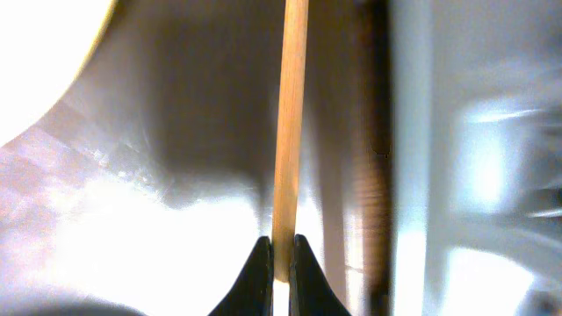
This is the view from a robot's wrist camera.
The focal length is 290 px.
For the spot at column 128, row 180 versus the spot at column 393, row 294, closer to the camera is the spot at column 128, row 180.
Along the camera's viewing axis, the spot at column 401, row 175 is 12.4 centimeters out.
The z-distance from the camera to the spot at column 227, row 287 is 12.8 centimeters.
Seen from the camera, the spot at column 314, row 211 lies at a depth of 12.6 centimeters.
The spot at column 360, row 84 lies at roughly 11.5 centimeters from the camera.
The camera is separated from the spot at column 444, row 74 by 11.3 centimeters.
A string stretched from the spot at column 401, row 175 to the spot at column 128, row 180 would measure 11.3 centimeters.
